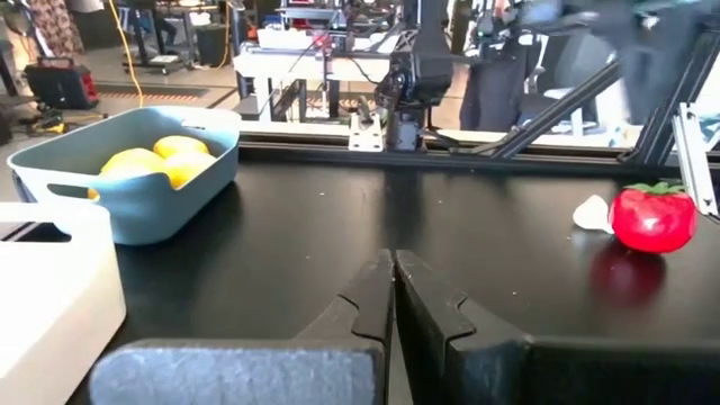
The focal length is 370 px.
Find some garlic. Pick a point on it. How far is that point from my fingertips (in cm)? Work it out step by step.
Where the fingertips would meet: at (396, 269), depth: about 11.0 cm
Garlic: at (594, 212), depth: about 39.1 cm
Ahead = object depth - fingertip depth = 39.1 - 11.0 = 28.1 cm
Right of the fingertips: about 24.1 cm
Down from the fingertips: about -1.2 cm
Straight-line distance = sqrt(ahead^2 + right^2 + down^2) = sqrt(28.1^2 + 24.1^2 + (-1.2)^2) = 37.0 cm
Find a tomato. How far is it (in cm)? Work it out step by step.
Pixel: (651, 216)
Opposite edges: (650, 252), (655, 194)
Span in pixels = sqrt((655 - 650)^2 + (252 - 194)^2) = 58 px
Physical span: about 5.6 cm
Depth = focal length * physical span / span in pixels = 370 * 5.6 / 58 = 35.7 cm
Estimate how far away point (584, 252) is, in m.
0.36
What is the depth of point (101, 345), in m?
0.24
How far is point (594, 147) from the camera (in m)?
0.58
